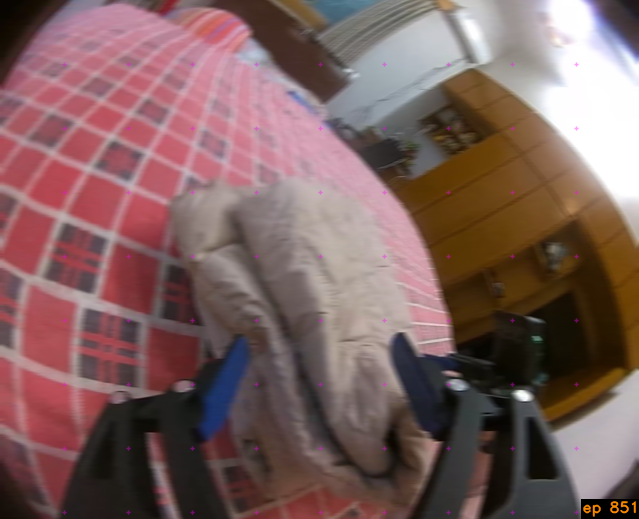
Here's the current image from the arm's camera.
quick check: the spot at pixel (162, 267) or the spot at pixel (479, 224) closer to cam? The spot at pixel (162, 267) is closer to the camera.
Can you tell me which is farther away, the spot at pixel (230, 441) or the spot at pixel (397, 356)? The spot at pixel (230, 441) is further.
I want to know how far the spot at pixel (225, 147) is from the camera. It's about 254 mm away.
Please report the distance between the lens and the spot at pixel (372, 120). Estimated at 2776 mm.
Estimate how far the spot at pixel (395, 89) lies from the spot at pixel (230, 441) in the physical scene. My estimate is 3455 mm.
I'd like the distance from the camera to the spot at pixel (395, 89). That's 2367 mm.
